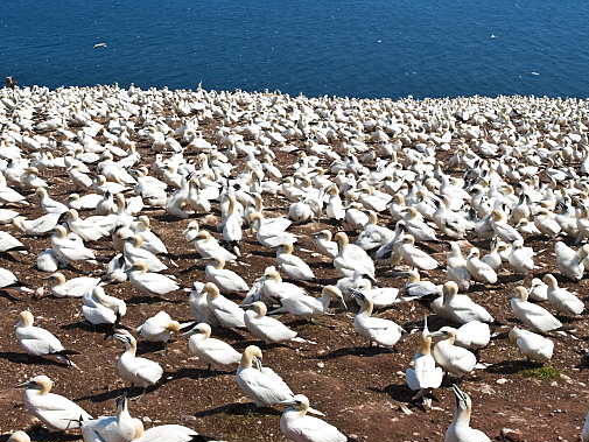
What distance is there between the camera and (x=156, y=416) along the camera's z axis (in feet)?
29.8

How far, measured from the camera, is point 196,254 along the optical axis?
46.7 ft

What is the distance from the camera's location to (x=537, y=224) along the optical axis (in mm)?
15987

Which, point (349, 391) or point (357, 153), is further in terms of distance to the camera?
point (357, 153)

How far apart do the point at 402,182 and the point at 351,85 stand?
4448cm

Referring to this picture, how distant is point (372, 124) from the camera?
27.5 m

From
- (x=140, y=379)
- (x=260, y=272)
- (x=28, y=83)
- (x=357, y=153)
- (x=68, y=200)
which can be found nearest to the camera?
(x=140, y=379)

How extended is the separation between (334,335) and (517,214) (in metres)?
5.93

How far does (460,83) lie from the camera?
63544 mm

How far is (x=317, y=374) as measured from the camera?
10255mm

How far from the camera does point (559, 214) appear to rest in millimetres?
16950

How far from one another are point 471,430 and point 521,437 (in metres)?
1.05

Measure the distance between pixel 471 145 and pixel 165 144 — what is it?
8972 mm

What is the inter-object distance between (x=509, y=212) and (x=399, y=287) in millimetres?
3995

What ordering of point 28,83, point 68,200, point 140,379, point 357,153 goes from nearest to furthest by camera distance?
point 140,379, point 68,200, point 357,153, point 28,83

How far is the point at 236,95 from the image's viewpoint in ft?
118

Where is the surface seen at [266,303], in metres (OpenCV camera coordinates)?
(-0.36, 1.05, 11.60)

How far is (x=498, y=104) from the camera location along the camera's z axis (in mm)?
39282

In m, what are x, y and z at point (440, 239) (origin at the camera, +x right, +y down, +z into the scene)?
(2.52, 0.31, 15.80)

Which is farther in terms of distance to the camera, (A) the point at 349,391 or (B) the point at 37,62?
(B) the point at 37,62

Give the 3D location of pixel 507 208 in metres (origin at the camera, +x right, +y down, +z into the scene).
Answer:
(3.86, -0.24, 16.53)

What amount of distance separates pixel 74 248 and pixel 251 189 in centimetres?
539

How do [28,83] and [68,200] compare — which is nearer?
[68,200]
